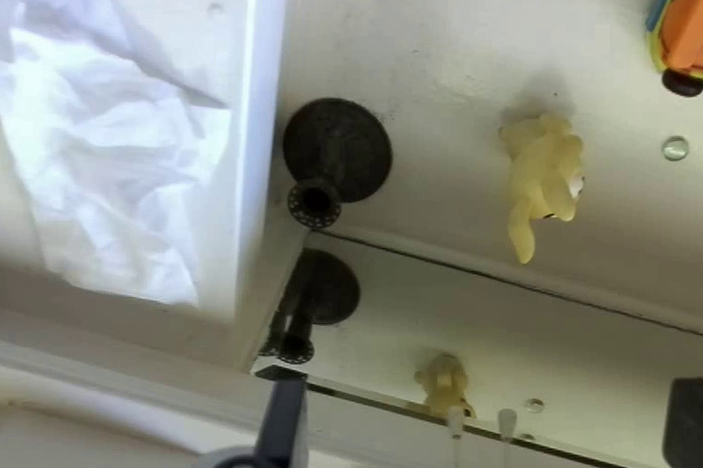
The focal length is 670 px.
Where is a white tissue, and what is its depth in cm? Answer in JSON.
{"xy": [114, 135], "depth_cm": 35.0}
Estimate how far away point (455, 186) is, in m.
0.592
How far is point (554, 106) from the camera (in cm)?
53.3
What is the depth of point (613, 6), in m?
0.481
